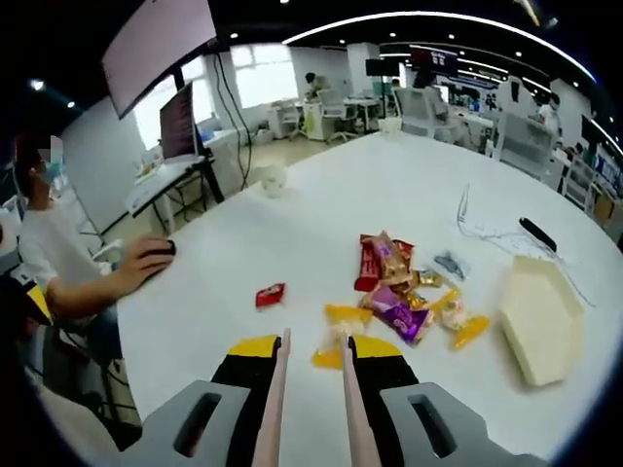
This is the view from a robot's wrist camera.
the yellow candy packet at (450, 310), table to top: 2.1 centimetres
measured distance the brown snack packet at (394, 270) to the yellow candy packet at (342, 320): 8.4 centimetres
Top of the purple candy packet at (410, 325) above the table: 2.1 centimetres
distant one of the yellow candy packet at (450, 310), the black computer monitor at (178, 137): the black computer monitor
